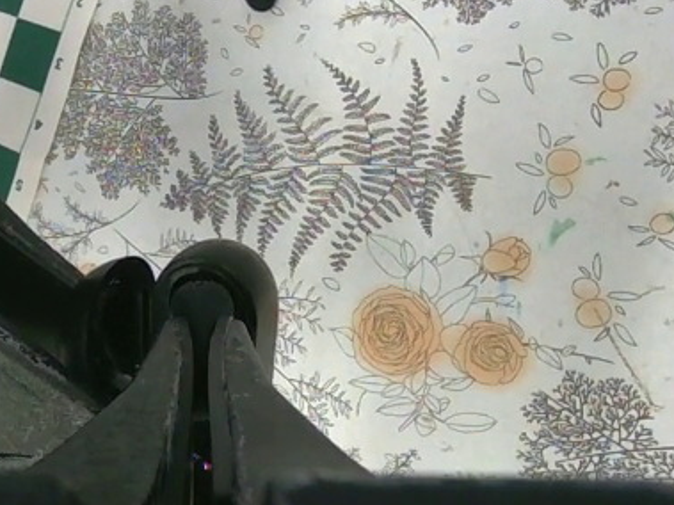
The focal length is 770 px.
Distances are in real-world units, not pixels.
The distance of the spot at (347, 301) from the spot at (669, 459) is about 5.4 in.
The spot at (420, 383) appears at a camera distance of 13.5 in.
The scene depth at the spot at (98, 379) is 5.8 in.
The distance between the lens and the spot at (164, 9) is 15.6 in.
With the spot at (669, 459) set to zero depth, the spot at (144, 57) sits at 3.6 in.
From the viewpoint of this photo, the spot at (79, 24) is 16.4 in away.
